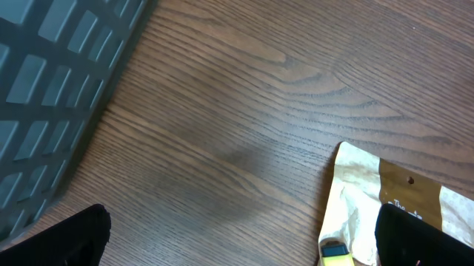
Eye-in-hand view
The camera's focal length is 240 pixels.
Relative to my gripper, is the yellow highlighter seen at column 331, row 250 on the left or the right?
right

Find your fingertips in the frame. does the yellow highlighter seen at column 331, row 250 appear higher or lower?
lower

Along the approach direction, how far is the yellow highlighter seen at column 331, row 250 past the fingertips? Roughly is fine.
3 inches

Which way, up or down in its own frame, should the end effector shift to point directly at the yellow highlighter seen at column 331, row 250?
down

